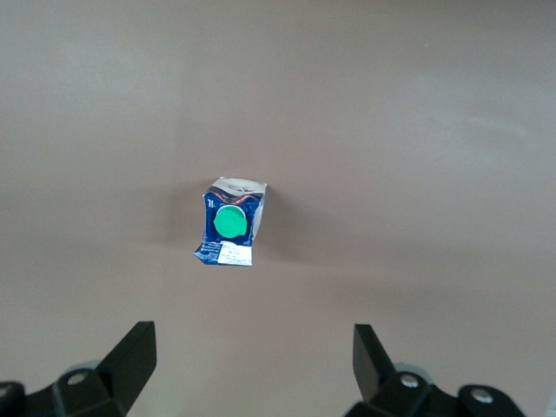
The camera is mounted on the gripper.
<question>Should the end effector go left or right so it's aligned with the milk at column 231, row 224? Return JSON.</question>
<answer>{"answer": "left"}</answer>
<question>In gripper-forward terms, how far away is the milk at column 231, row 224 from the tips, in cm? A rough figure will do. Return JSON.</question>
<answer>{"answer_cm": 19}</answer>
